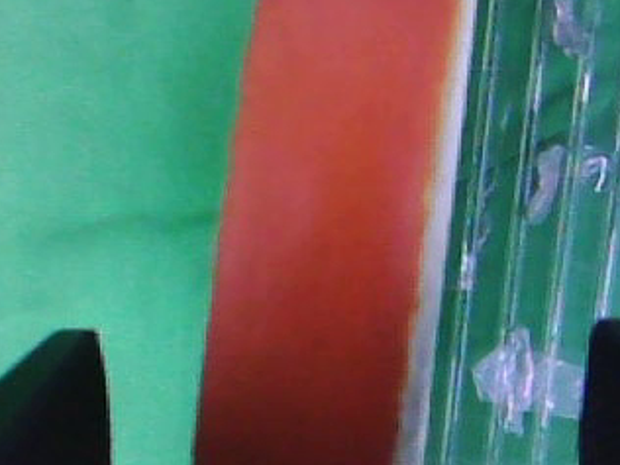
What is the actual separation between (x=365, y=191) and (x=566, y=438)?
170 mm

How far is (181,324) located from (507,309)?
0.254 feet

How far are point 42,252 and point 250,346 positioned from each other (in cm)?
15.0

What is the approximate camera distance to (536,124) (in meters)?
0.222

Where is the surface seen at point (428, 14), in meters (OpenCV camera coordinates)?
(0.011, -0.021, 0.092)

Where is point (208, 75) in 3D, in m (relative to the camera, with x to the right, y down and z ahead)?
(-0.023, -0.036, 0.220)

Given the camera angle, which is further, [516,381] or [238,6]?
[516,381]

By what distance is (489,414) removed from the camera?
0.239m

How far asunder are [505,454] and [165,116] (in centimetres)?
11.6

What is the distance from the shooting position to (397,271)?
0.091 meters

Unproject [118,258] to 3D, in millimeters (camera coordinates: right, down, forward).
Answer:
(-45, 6, 230)

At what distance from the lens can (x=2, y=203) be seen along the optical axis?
0.227m

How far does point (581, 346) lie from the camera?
0.770 ft

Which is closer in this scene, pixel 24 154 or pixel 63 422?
pixel 63 422

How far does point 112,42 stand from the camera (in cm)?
21.8

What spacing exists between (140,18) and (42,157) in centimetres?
3.9

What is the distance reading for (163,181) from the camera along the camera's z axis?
0.226m

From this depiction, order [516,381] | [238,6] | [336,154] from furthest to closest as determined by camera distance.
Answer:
[516,381], [238,6], [336,154]

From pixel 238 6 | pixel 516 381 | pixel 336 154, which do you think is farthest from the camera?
pixel 516 381

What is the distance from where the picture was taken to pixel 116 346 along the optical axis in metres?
0.235

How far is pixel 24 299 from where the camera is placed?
0.762 feet

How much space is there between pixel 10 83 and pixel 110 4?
2.9 cm
